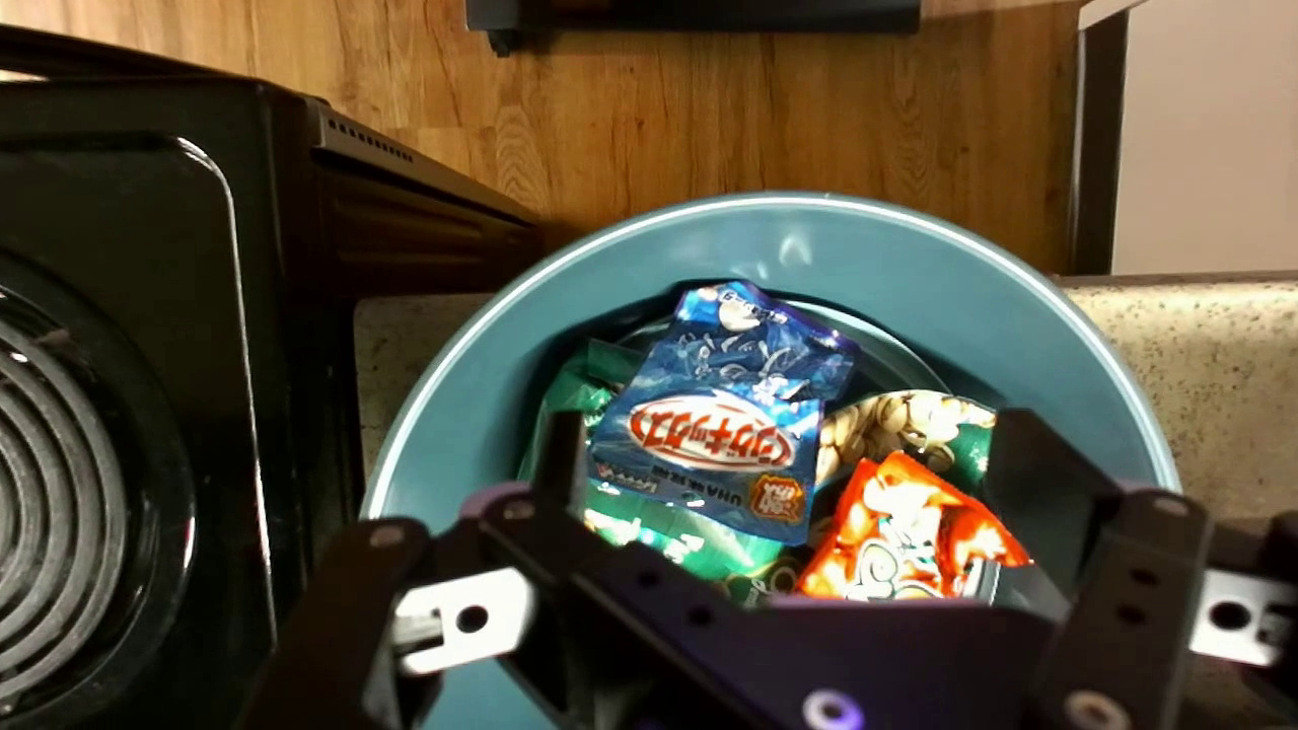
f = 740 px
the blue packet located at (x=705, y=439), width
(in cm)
7.7
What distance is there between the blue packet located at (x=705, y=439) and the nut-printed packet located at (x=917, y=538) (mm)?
99
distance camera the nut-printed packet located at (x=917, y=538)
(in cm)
30.6
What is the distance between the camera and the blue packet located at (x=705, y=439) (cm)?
29.1
